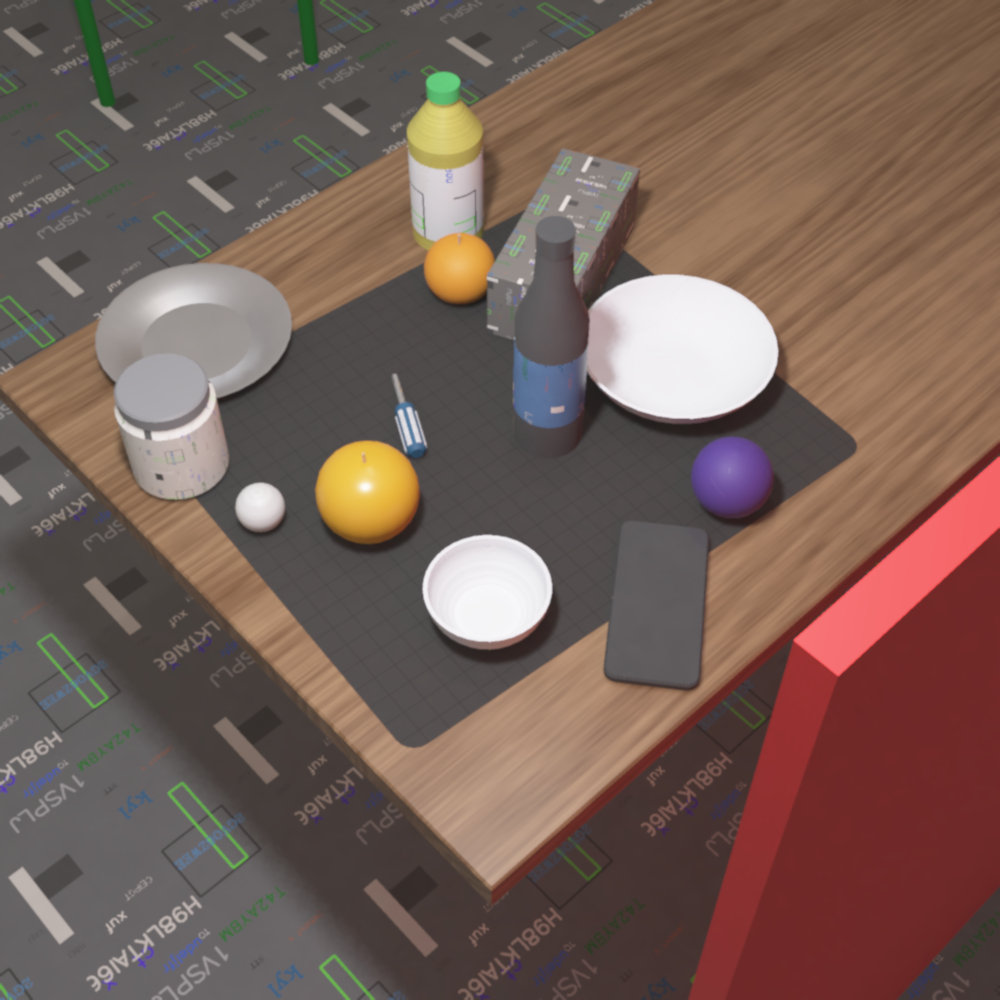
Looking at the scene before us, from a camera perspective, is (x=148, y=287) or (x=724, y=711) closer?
(x=148, y=287)

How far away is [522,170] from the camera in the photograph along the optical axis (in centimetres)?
148.9

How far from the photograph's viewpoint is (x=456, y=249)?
1327mm

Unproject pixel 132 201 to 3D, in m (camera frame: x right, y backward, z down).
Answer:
(-0.622, -2.480, -0.506)

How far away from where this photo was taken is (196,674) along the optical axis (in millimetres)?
1906

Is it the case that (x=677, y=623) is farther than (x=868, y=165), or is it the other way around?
(x=868, y=165)

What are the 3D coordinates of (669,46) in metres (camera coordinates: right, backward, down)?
(0.187, -1.620, -0.502)

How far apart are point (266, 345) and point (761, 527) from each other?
1.540 ft

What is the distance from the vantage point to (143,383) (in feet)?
3.84

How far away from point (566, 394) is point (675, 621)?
0.20 meters

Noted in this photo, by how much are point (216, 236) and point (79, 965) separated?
122.9 cm

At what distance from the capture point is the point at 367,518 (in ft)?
3.76

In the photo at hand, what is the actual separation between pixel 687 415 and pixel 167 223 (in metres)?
1.43

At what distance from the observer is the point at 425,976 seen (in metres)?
1.66

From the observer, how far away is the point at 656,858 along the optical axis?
1.75m

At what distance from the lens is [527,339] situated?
1150 mm

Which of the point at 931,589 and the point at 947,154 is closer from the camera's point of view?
the point at 931,589
